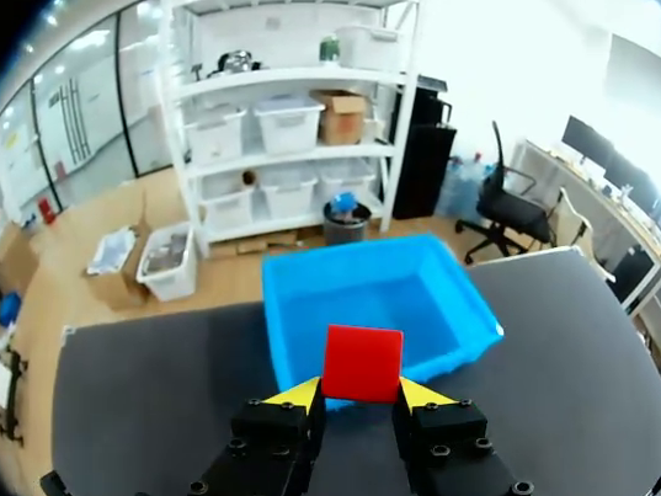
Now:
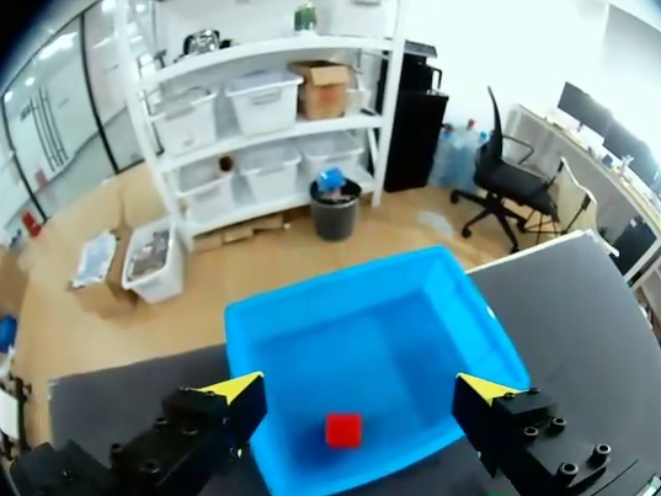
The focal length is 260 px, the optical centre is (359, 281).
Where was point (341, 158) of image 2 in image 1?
[354, 183]
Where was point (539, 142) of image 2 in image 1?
[544, 176]
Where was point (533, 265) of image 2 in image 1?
[521, 268]
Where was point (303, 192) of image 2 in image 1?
[317, 212]
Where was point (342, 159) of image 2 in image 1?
[355, 184]
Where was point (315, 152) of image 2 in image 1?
[331, 175]
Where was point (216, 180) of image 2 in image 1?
[236, 192]
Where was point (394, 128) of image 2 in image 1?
[404, 158]
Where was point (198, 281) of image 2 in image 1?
[211, 285]
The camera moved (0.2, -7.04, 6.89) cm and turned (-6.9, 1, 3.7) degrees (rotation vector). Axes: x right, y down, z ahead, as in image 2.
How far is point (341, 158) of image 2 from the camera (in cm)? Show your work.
Same point in image 1: (354, 183)
Lens distortion: too large to triangulate
Estimated depth: about 119.1 cm
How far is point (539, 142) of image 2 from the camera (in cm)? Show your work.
Same point in image 1: (544, 176)
Lens distortion: too large to triangulate
Estimated depth: about 176.7 cm
